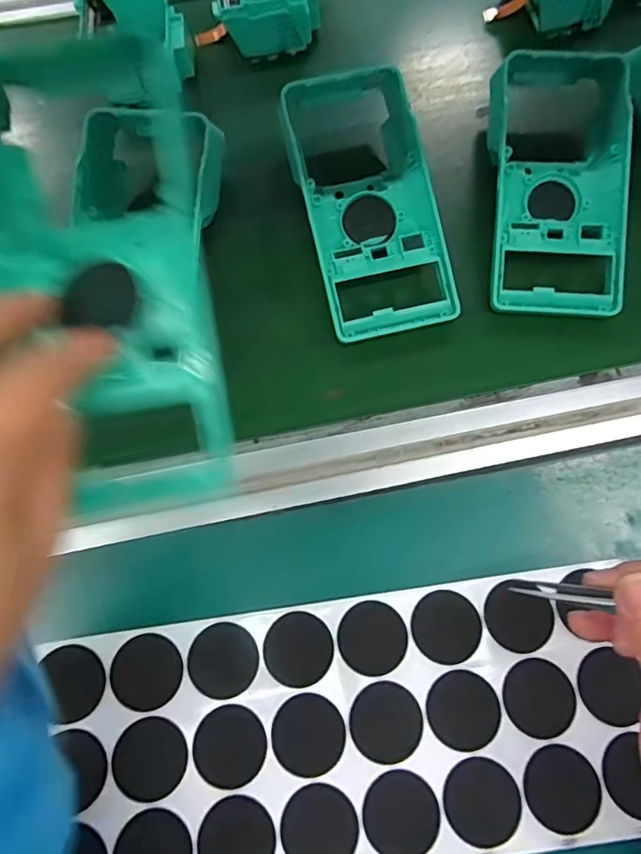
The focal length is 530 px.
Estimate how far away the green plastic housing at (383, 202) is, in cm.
34.1
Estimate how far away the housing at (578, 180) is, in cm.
33.9
